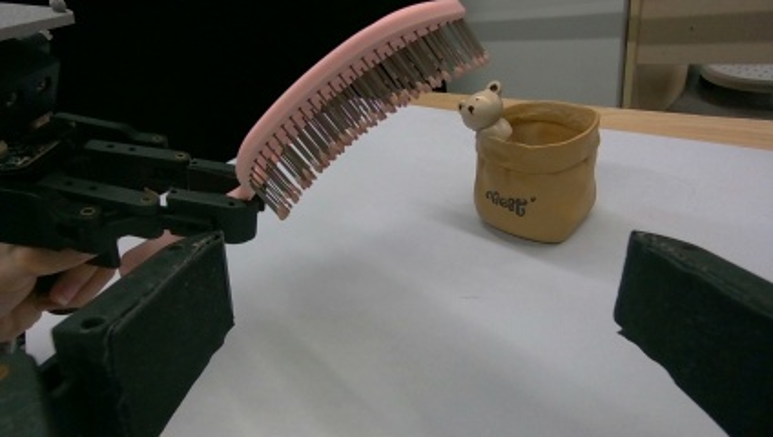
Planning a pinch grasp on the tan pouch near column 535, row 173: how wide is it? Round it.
It measures about 0.07 metres.
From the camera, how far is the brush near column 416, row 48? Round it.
0.15 metres from the camera.
